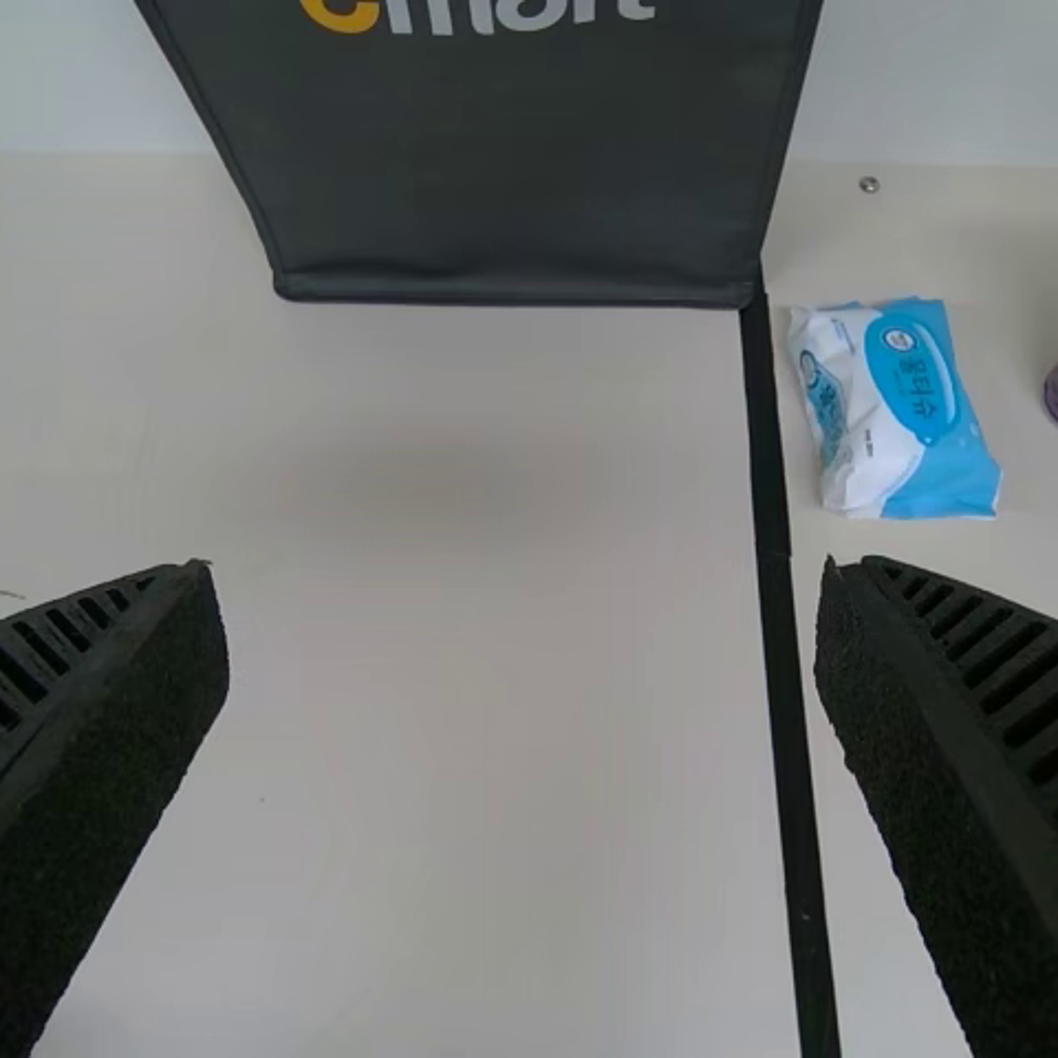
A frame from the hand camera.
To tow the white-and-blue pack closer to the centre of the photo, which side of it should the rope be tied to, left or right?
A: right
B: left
B: left
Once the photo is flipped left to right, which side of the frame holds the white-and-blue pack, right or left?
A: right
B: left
B: left
